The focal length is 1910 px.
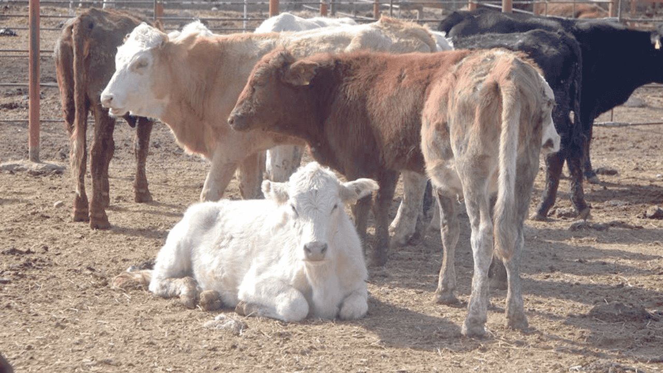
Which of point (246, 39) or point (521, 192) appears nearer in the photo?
point (521, 192)

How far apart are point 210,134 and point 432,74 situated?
3738 mm

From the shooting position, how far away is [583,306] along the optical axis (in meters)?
12.7

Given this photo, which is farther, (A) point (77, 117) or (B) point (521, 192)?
(A) point (77, 117)

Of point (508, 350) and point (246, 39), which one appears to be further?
point (246, 39)

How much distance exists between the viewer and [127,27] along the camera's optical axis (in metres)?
17.7

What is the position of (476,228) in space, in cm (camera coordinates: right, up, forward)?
(86, -25, 1138)

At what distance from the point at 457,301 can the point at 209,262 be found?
5.52 feet

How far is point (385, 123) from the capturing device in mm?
13711

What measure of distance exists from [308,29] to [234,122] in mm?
5386

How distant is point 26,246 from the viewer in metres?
15.5

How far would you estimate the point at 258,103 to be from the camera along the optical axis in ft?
49.1

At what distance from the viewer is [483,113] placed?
11.2 m

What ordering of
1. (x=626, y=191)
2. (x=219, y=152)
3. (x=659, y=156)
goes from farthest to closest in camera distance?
(x=659, y=156) → (x=626, y=191) → (x=219, y=152)

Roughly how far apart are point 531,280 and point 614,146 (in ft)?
40.1

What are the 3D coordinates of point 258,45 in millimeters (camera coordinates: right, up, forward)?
(-643, 1238, 16750)

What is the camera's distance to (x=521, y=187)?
11539 mm

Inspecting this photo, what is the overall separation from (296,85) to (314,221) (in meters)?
3.62

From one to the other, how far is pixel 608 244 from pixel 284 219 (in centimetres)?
491

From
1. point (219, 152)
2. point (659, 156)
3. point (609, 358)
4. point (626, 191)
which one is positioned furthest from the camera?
point (659, 156)

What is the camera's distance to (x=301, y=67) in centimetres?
1477

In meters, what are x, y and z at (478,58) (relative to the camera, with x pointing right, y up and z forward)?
(0.93, 0.81, 12.13)

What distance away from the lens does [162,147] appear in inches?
958
